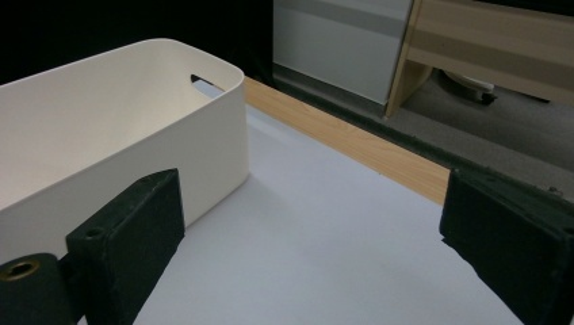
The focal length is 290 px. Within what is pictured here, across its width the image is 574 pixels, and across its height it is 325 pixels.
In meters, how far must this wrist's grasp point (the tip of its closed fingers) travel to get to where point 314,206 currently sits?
0.259

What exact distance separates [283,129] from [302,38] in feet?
4.175

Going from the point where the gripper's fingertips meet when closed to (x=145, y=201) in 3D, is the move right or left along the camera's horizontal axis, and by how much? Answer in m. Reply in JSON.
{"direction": "left", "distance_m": 0.044}

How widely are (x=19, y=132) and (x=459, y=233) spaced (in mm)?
409

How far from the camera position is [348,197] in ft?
1.235

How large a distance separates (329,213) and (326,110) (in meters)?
1.314

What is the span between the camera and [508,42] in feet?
3.537

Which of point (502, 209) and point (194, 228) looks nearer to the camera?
point (502, 209)

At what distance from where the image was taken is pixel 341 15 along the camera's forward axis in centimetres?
138.4

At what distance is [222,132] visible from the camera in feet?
0.987

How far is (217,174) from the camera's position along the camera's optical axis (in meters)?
0.328

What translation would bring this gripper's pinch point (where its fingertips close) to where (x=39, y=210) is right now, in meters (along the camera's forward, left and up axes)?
(0.085, 0.176, -0.024)

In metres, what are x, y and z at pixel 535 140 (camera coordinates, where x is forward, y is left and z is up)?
(1.436, -1.230, 0.113)

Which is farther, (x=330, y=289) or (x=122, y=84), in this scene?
(x=122, y=84)

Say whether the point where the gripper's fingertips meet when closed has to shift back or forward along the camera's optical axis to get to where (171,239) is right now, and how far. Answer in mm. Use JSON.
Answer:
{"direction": "back", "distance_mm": 27}

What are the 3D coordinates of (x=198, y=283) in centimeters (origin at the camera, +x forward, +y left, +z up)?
(29.5, 8.8, -12.1)

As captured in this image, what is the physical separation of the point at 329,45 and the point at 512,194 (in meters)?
1.570

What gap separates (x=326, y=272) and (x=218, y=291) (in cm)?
11.1

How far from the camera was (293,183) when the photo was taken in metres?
0.393

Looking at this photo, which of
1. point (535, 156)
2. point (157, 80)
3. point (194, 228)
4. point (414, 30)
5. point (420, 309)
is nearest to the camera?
point (420, 309)

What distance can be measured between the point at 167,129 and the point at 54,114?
189 mm

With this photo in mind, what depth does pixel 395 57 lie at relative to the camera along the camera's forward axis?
135.0cm

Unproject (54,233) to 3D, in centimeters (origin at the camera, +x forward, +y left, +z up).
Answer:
(21.4, 17.0, -5.2)

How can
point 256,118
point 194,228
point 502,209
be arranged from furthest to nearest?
point 256,118, point 194,228, point 502,209

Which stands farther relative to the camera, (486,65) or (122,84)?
(486,65)

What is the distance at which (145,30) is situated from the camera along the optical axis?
1.081 m

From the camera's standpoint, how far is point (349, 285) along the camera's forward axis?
29.4 cm
